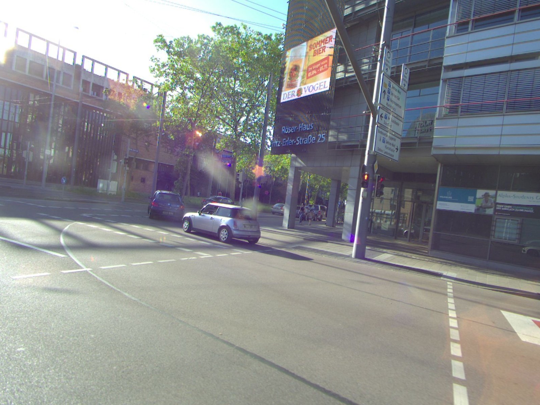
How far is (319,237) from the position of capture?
17.9 metres

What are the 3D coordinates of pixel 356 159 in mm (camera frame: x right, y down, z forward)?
(4606, -2197, 17528)

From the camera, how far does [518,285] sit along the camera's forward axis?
10.0 metres

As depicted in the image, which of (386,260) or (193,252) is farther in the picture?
(386,260)

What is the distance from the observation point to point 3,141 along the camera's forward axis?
151 feet

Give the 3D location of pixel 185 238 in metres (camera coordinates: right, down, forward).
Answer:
(-3.03, 1.26, 12.21)

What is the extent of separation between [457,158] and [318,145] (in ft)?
22.6

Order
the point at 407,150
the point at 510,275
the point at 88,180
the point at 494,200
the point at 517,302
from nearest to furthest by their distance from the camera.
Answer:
the point at 517,302
the point at 510,275
the point at 494,200
the point at 407,150
the point at 88,180

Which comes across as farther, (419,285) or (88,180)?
(88,180)

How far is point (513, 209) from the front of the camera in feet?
43.1

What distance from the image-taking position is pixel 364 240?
1270 centimetres

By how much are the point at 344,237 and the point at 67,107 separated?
4952 centimetres

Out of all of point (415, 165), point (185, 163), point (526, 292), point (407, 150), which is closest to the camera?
point (526, 292)

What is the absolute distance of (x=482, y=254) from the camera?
1380 cm

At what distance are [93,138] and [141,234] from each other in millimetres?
50213

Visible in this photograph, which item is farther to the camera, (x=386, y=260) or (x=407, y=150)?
(x=407, y=150)

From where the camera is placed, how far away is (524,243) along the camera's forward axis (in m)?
12.8

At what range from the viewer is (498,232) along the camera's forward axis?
13.5m

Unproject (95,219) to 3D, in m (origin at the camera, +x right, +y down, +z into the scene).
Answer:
(-7.14, 0.70, 14.11)

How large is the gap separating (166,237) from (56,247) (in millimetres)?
4311

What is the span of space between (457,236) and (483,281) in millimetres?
4646

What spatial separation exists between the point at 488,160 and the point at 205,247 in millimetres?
11584

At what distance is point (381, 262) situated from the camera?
482 inches
